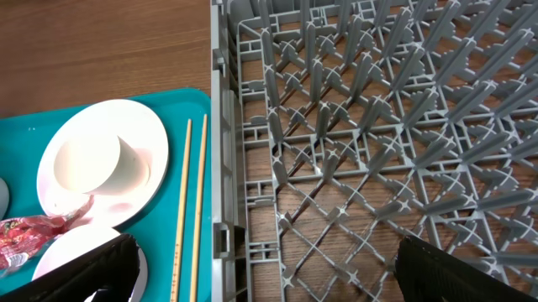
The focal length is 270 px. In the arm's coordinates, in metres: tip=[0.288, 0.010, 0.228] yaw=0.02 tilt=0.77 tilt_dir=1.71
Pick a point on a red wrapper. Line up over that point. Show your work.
Red wrapper: pixel (30, 231)
Spot straight below the gripper: (290, 247)
Offset right in the image ≈ -0.320 m
Offset up in the image ≈ 0.016 m
Image right, in the arm's axes = (cos(yaw), sin(yaw)) = (cos(0.02), sin(0.02)) = (1.000, 0.020)
Image up, in the arm's axes = (-sin(yaw), cos(yaw)) = (-0.020, 1.000)
Move = offset right * image right + offset up * image up = -0.320 * (1.000, 0.020) + 0.016 * (-0.020, 1.000) = (-0.320, 0.010) m
New position = tip + move = (0.288, 0.010) + (-0.320, 0.010) = (-0.032, 0.020) m
Distance to move = sqrt((-0.320)^2 + 0.010^2) = 0.320 m
Lined up already (within 0.02 m)? 0.320 >= 0.02, so no
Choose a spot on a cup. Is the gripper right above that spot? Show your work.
Cup: pixel (100, 159)
Spot straight below the gripper: (290, 247)
Offset right in the image ≈ -0.196 m
Offset up in the image ≈ 0.086 m
Image right, in the arm's axes = (cos(yaw), sin(yaw)) = (cos(0.02), sin(0.02)) = (1.000, 0.020)
Image up, in the arm's axes = (-sin(yaw), cos(yaw)) = (-0.020, 1.000)
Move = offset right * image right + offset up * image up = -0.196 * (1.000, 0.020) + 0.086 * (-0.020, 1.000) = (-0.198, 0.082) m
New position = tip + move = (0.288, 0.010) + (-0.198, 0.082) = (0.090, 0.092) m
Distance to move = sqrt((-0.198)^2 + 0.082^2) = 0.214 m
Lined up (within 0.02 m)? 0.214 >= 0.02, so no
